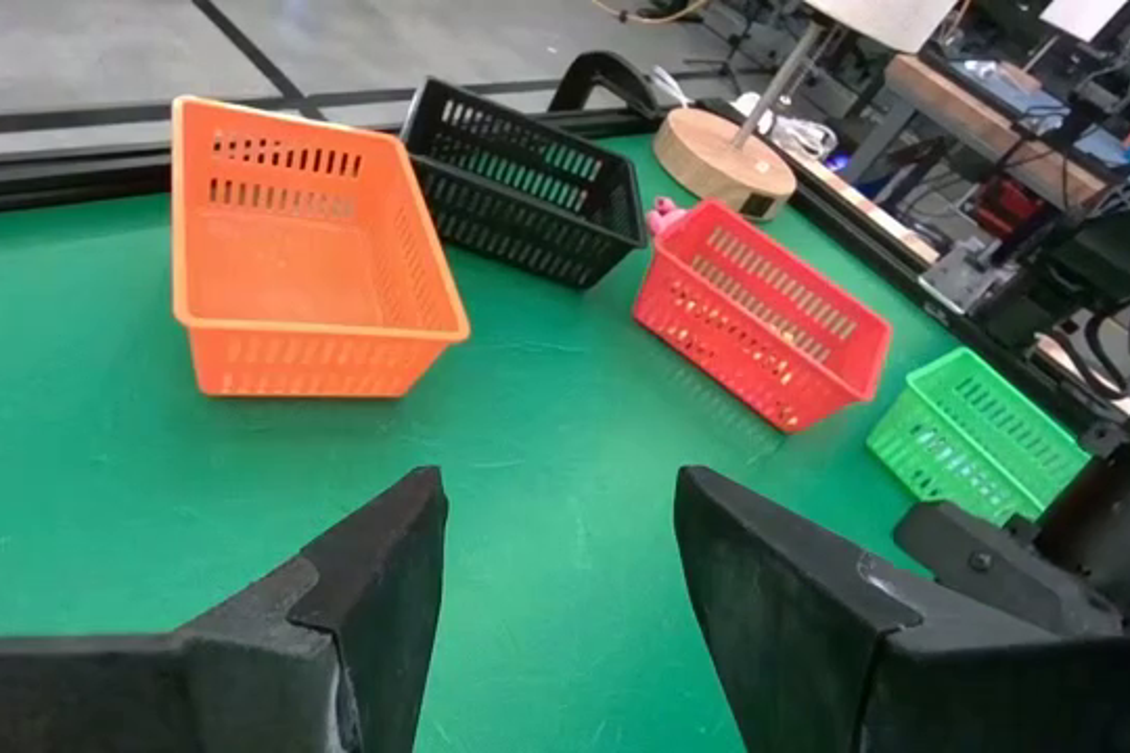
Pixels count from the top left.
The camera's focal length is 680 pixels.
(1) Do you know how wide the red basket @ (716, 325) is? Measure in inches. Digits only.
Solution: 5.9
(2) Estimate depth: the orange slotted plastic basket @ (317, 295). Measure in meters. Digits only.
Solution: 0.351
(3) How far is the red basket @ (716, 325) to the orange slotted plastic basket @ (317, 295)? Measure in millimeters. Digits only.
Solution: 235
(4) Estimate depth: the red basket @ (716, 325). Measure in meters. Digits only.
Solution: 0.412
